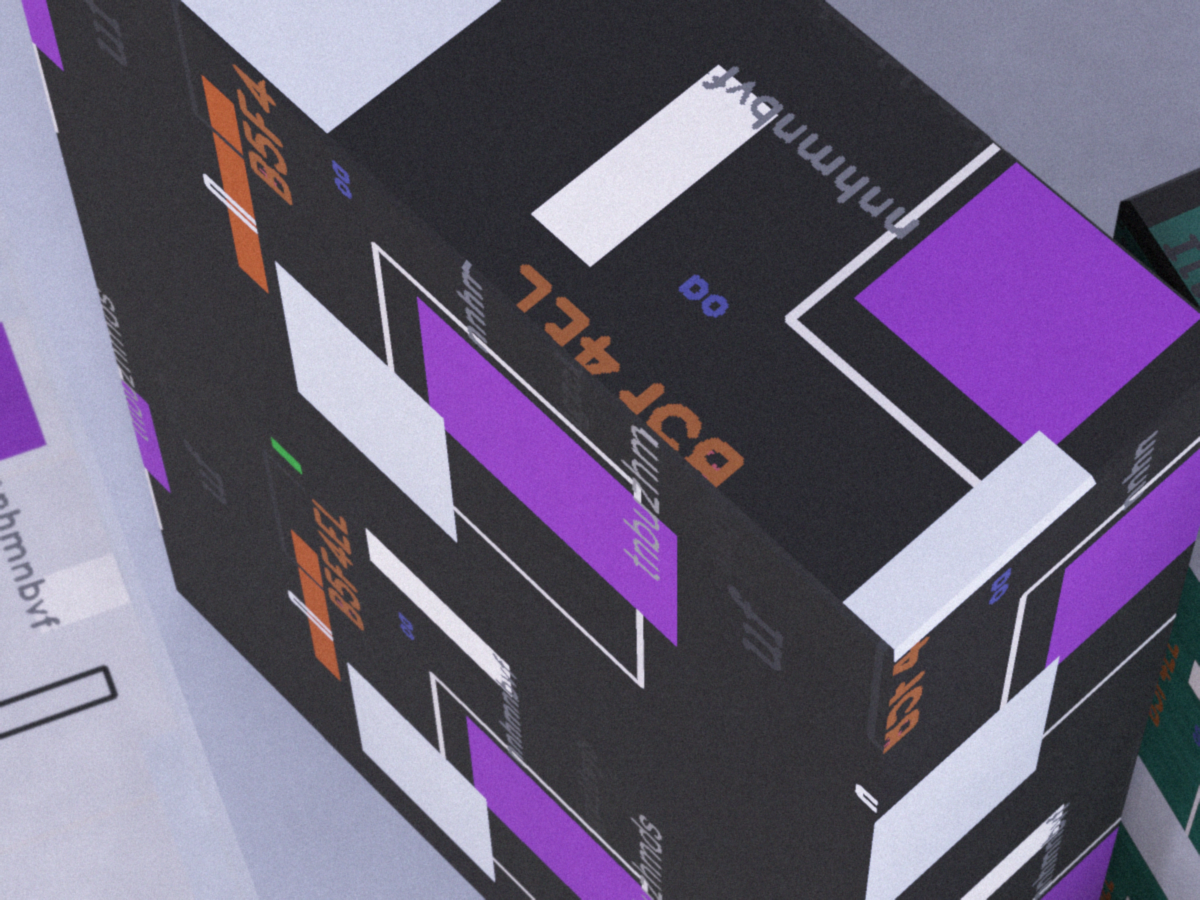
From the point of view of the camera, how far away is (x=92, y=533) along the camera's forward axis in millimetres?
1609

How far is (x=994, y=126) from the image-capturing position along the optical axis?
0.673 m

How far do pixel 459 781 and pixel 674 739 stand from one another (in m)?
0.103

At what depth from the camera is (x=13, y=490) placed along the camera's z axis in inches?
63.78

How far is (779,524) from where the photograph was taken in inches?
15.62

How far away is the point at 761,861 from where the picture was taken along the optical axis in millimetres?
470

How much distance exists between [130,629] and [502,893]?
1.015 m

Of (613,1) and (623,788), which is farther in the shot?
(623,788)

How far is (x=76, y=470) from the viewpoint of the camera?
162.4cm

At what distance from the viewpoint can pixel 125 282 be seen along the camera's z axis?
1.731 ft

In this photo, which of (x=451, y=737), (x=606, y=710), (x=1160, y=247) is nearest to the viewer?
(x=1160, y=247)

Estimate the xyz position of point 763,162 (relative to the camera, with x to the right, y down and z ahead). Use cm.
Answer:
(1.9, -3.3, 42.0)

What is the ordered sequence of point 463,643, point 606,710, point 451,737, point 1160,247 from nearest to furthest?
point 1160,247, point 606,710, point 463,643, point 451,737

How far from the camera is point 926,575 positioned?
0.393 meters

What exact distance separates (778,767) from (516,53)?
0.092m

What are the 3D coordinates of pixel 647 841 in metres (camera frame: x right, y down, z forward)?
(0.007, 0.054, 0.505)

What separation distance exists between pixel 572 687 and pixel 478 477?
4.0 cm

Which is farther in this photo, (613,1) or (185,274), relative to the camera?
(185,274)

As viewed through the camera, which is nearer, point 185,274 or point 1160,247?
point 1160,247

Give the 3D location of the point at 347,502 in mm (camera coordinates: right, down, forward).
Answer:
(-36, 7, 512)

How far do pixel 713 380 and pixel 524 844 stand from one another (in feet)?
0.551

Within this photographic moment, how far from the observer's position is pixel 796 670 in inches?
16.31

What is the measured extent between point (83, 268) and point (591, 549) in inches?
9.52
